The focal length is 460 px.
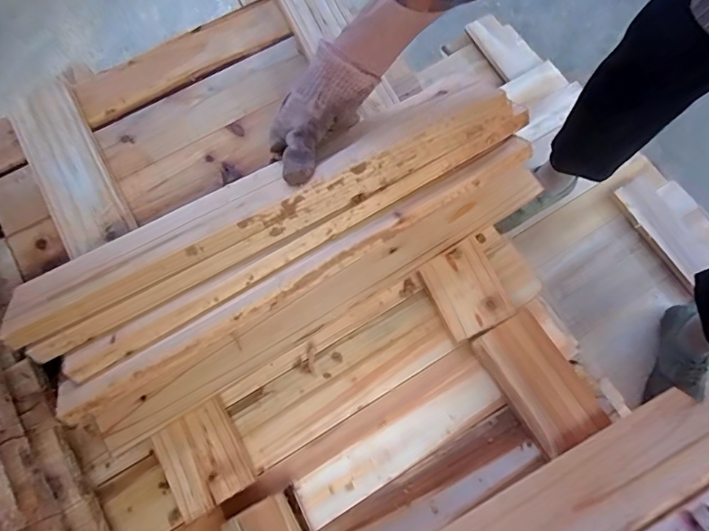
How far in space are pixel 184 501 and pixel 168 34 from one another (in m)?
2.431

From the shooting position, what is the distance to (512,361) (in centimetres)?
45.5

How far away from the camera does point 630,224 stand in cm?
90.2

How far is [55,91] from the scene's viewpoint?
1.771ft

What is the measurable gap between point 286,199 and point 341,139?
0.295 feet

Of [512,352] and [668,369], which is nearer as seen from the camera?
[512,352]

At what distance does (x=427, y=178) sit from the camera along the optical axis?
449 mm

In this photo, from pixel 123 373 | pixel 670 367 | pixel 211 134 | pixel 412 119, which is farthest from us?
pixel 670 367

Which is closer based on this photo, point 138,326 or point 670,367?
point 138,326

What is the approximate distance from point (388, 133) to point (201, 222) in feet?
0.639

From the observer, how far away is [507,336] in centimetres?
46.3

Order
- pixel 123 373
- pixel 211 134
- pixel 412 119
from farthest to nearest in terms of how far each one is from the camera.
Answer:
pixel 211 134, pixel 412 119, pixel 123 373

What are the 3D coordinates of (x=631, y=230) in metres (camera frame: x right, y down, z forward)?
(0.549, -0.070, 0.899)

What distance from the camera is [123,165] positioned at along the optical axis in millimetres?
534

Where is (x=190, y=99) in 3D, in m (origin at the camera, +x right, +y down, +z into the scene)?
(-0.198, -0.202, 0.555)

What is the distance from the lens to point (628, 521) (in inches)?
14.02

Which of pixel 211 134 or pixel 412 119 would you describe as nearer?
pixel 412 119

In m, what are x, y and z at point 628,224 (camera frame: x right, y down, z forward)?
(0.542, -0.081, 0.900)

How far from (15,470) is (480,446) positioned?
0.408 metres

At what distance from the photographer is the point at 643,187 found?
911mm

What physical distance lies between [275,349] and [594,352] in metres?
0.634

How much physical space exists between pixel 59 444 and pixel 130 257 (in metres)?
0.186

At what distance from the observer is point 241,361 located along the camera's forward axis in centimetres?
43.4
